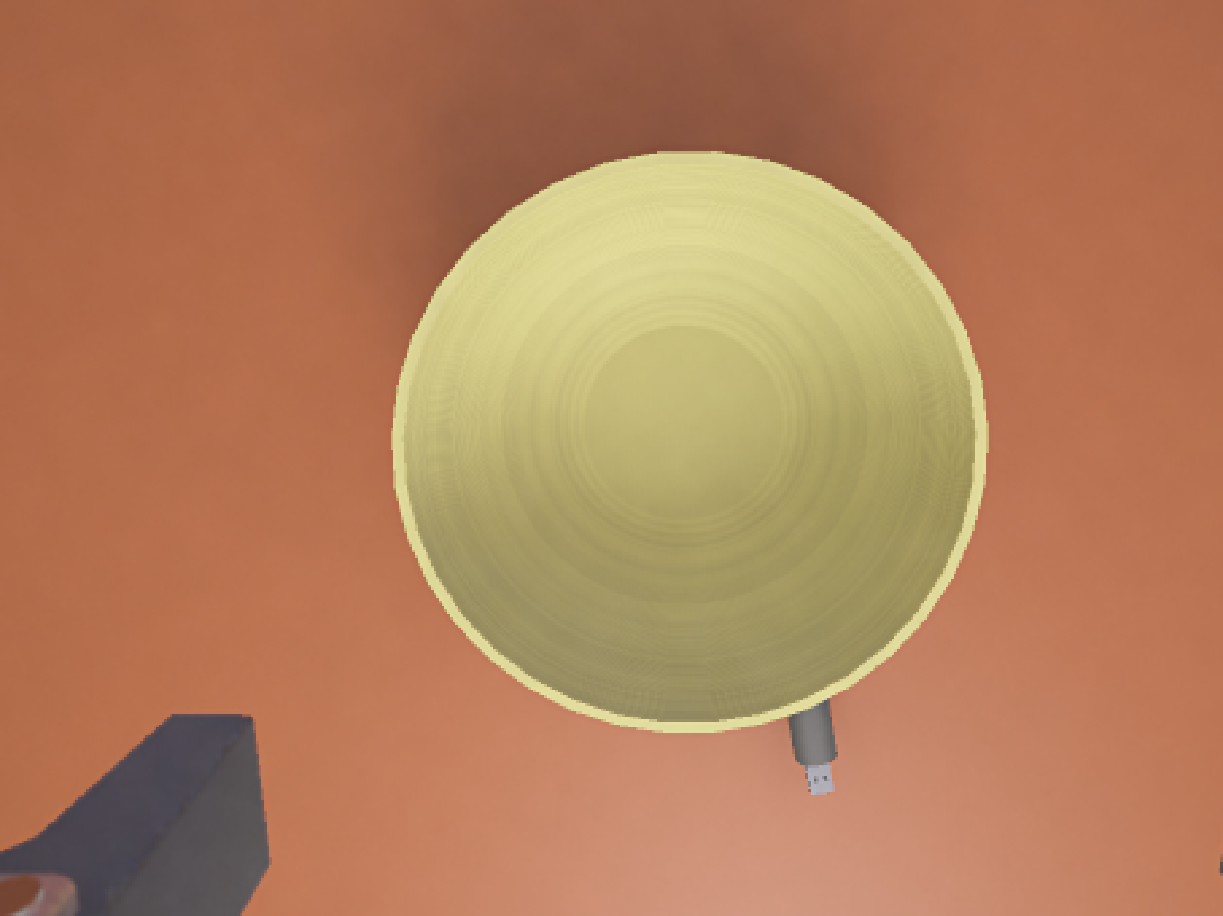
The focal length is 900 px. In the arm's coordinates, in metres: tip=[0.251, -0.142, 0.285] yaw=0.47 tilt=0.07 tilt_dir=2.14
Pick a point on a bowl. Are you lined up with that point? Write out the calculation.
Bowl: pixel (690, 443)
Spot straight below the gripper: (687, 436)
Offset right in the image ≈ 0.001 m
Offset up in the image ≈ -0.002 m
Image right, in the arm's axes = (cos(yaw), sin(yaw)) = (cos(0.47), sin(0.47)) = (0.892, 0.453)
Image up, in the arm's axes = (-sin(yaw), cos(yaw)) = (-0.453, 0.892)
Move = offset right × image right + offset up × image up = 0.001 × (0.892, 0.453) + (-0.002) × (-0.453, 0.892) = (0.002, -0.001) m
Goal = tip + move = (0.251, -0.142) + (0.002, -0.001) = (0.253, -0.143) m
Distance to move = √(0.002² + (-0.001)²) = 0.002 m
Lined up (within 0.02 m)? 0.002 < 0.02, so yes
